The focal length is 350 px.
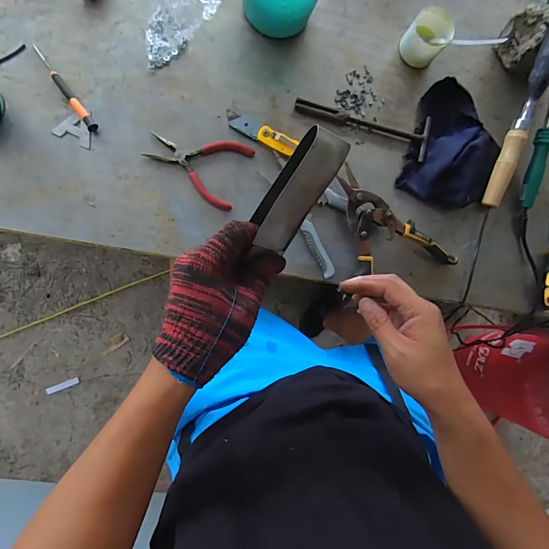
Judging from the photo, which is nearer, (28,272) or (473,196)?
(473,196)

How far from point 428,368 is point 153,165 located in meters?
0.449

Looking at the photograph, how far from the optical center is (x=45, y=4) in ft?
1.681

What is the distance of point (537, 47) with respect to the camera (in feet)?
1.806

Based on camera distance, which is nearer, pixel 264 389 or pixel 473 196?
pixel 264 389

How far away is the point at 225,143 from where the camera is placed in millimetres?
526

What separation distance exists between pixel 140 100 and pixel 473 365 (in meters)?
1.293

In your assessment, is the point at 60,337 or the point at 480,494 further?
the point at 60,337

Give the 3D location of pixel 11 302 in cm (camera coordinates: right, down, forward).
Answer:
(-86.5, 9.2, 115.7)

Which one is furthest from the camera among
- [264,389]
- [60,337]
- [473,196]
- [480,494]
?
[60,337]

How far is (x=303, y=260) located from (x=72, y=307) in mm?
973

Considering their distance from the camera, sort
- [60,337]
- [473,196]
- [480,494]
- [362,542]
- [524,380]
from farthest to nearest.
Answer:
1. [60,337]
2. [524,380]
3. [473,196]
4. [480,494]
5. [362,542]

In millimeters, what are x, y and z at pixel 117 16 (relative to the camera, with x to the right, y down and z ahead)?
(-235, -385, 525)

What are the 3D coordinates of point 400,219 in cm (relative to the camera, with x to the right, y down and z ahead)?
(20.0, -8.7, 55.8)

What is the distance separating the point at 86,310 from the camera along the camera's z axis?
1.188 m

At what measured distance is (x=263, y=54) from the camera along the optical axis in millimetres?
556

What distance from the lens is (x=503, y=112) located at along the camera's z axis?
0.607m

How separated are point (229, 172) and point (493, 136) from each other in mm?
448

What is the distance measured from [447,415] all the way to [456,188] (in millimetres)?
383

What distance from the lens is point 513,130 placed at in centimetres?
56.1

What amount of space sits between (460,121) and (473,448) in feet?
1.642

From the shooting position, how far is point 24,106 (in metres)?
0.495

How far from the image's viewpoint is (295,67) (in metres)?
0.560
